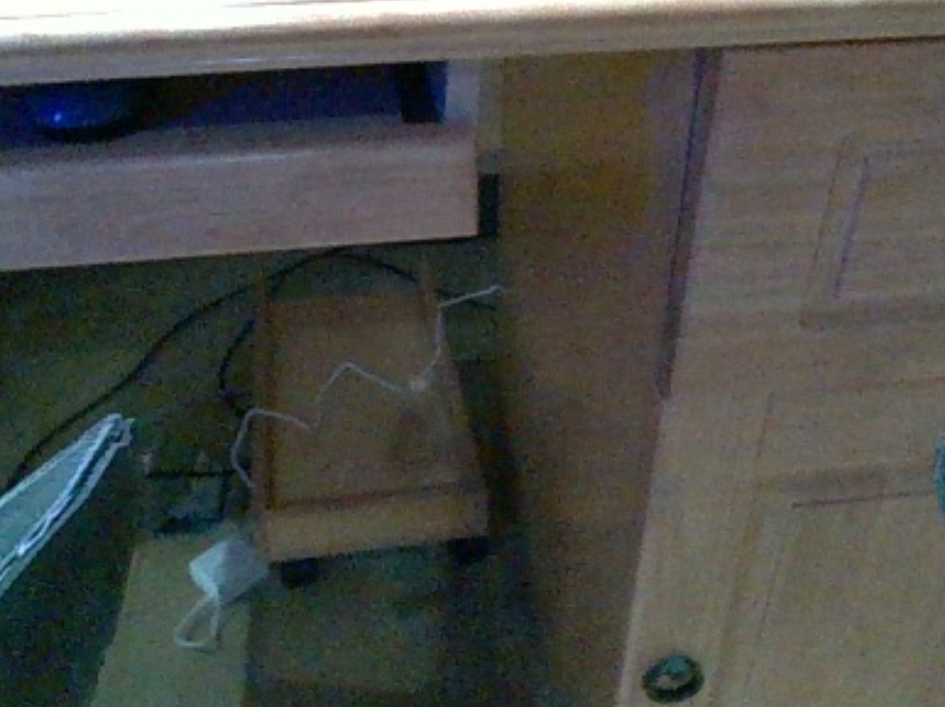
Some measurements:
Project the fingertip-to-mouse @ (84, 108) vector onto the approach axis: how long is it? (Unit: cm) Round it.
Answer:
28 cm
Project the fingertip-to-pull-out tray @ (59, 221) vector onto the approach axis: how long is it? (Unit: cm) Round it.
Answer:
26 cm
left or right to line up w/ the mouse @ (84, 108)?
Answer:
Left
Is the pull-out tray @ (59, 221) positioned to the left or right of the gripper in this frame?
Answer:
Left
